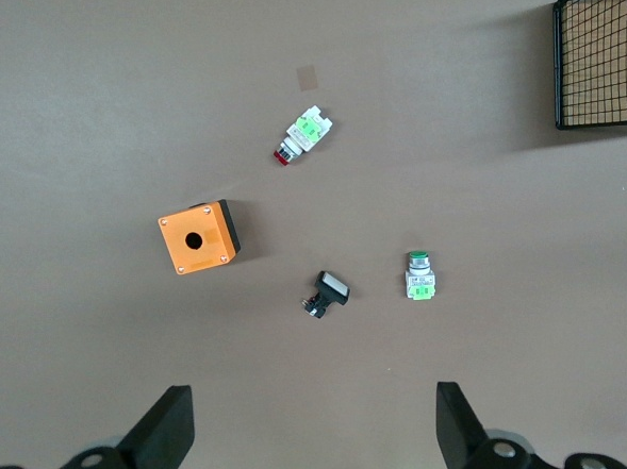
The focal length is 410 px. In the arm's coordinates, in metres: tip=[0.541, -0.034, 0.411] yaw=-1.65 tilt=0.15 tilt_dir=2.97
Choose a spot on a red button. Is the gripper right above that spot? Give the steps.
Red button: pixel (302, 136)
Going straight down, the gripper lands at: (340, 210)
Offset right in the image ≈ -0.045 m
Offset up in the image ≈ 0.101 m
Image right, in the arm's axes = (cos(yaw), sin(yaw)) = (cos(-1.65), sin(-1.65)) = (-0.079, -0.997)
Image up, in the arm's axes = (-sin(yaw), cos(yaw)) = (0.997, -0.079)
Move = offset right × image right + offset up × image up = -0.045 × (-0.079, -0.997) + 0.101 × (0.997, -0.079) = (0.104, 0.037) m
Goal = tip + move = (0.541, -0.034) + (0.104, 0.037) = (0.645, 0.003) m
Length of the move = √(0.104² + 0.037²) = 0.110 m
Lined up (within 0.02 m)? 0.110 ≥ 0.02, so no
